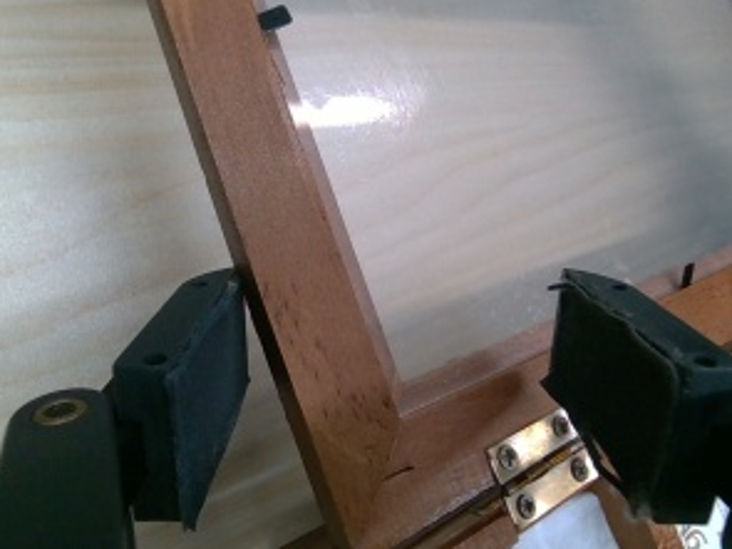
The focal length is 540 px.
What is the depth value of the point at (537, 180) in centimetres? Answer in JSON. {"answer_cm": 21.4}
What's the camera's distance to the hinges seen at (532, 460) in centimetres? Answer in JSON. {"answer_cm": 10.6}
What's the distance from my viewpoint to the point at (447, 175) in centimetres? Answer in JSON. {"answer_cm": 19.2}
